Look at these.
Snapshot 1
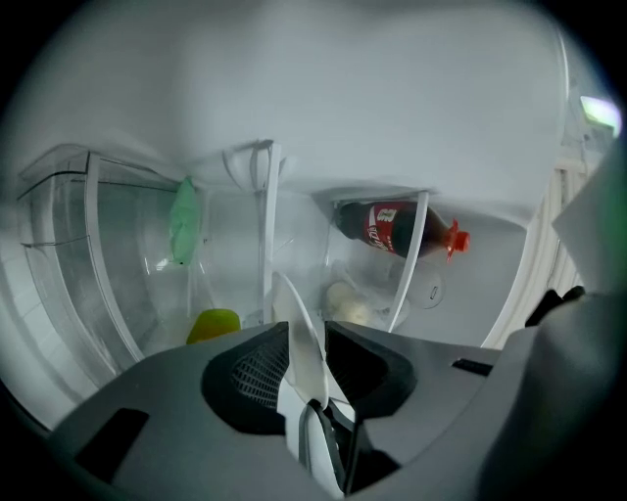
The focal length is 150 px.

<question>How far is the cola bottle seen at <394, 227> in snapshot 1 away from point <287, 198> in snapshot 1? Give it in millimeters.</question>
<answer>268</answer>
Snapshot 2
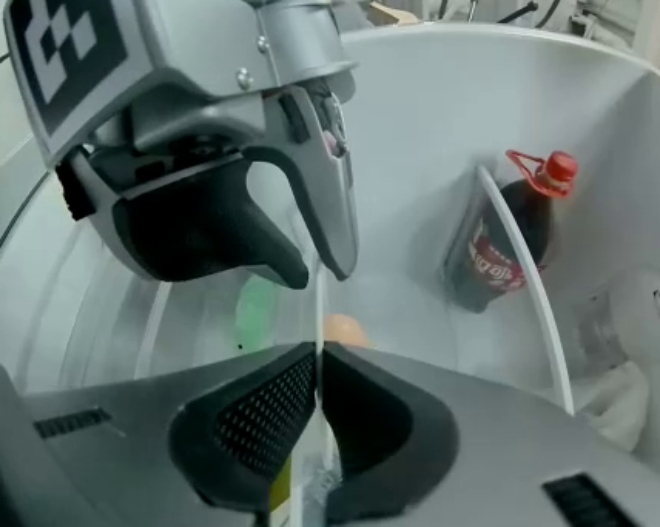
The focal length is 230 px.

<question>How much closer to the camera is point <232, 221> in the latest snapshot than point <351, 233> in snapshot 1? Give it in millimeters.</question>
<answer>248</answer>
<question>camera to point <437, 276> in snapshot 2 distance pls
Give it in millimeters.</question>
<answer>457</answer>
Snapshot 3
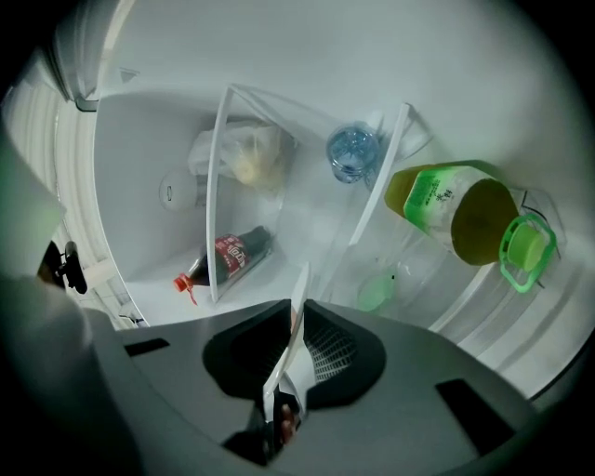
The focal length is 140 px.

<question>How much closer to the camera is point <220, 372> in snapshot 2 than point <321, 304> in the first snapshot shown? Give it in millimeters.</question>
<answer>420</answer>
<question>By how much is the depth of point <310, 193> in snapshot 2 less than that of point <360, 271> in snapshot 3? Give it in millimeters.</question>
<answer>317</answer>
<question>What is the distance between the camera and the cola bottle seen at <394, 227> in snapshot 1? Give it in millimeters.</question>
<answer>226</answer>
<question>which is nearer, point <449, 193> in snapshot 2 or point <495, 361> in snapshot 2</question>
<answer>point <449, 193> in snapshot 2</answer>
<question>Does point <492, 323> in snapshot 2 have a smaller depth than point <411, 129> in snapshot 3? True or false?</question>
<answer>false</answer>
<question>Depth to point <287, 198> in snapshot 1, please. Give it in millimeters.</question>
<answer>373</answer>
